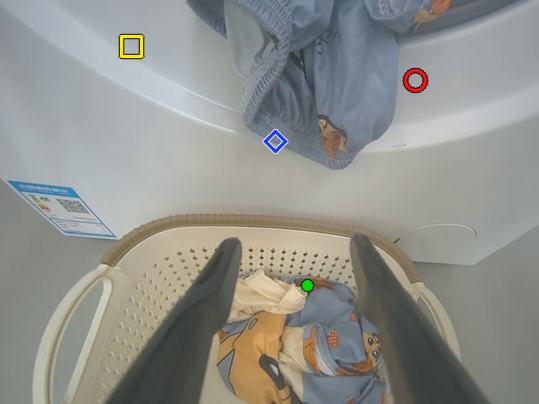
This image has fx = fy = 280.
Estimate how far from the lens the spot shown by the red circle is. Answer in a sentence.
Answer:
The photo places the spot shown by the red circle at a depth of 17.2 cm.
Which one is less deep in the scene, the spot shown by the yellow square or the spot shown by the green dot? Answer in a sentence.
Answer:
The spot shown by the yellow square and the spot shown by the green dot differ in depth, and the closer of them is the spot shown by the yellow square.
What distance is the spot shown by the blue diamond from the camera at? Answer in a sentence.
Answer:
The distance between the camera and the spot shown by the blue diamond comes out to 18.7 cm.
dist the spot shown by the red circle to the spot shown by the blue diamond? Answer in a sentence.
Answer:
Going straight from the spot shown by the red circle to the spot shown by the blue diamond covers 10.4 cm.
